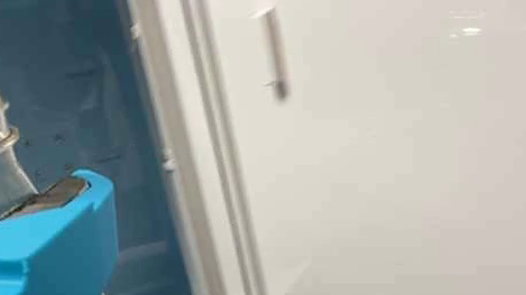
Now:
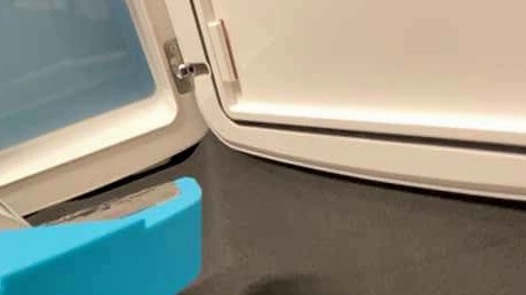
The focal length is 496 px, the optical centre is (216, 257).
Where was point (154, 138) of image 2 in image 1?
out of view
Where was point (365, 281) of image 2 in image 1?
out of view
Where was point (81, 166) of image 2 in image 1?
out of view
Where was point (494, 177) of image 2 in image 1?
out of view
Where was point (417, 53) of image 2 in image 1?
out of view
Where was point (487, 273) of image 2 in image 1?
out of view
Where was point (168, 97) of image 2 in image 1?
out of view
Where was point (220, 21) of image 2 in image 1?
out of view
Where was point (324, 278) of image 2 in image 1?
out of view
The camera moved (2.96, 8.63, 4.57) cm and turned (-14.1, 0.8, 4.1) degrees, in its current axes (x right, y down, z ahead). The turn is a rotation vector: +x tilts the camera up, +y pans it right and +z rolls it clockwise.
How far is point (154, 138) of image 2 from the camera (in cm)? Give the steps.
Match in image 1: out of view, so can't triangulate
Depth by eye ≈ 35.7 cm
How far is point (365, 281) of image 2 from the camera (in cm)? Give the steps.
Match in image 1: out of view, so can't triangulate
Depth by eye ≈ 19.8 cm
